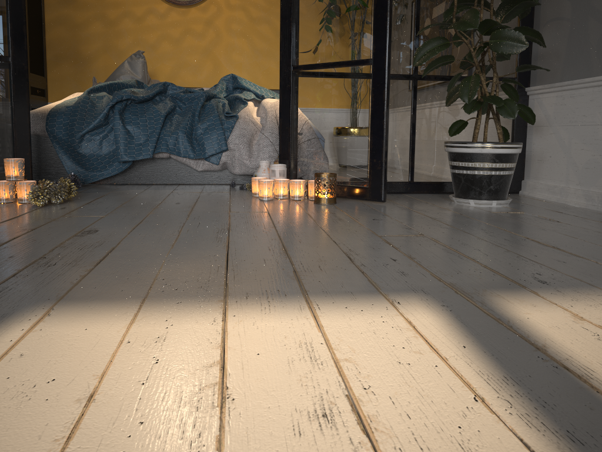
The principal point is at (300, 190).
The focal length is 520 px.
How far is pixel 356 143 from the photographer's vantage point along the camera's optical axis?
250cm

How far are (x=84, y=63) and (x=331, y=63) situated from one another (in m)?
3.48

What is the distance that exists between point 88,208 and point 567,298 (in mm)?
1839

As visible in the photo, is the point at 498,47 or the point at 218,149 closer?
the point at 498,47

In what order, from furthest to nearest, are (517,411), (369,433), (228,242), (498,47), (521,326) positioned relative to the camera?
(498,47)
(228,242)
(521,326)
(517,411)
(369,433)

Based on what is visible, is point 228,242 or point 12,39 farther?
point 12,39

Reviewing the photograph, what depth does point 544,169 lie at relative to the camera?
2.77 metres

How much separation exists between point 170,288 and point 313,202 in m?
1.45

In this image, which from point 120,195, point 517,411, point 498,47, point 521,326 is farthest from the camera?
point 120,195

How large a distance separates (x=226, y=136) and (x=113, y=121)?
2.16ft

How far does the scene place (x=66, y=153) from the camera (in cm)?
306

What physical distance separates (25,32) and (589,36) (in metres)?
2.70

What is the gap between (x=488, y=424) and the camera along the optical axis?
58 cm

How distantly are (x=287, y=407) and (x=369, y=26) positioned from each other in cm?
209

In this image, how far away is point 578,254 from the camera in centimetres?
143

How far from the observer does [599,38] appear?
2.36 meters

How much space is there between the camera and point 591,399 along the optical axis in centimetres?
64

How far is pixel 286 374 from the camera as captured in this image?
0.70 meters

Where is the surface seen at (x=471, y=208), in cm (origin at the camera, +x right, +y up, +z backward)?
(77, -8, -234)

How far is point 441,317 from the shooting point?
0.93m

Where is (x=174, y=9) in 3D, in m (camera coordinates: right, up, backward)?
(-1.25, 1.79, -5.15)

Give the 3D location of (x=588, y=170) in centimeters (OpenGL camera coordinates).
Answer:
(134, 9, -243)

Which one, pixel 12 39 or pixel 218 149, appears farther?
pixel 218 149
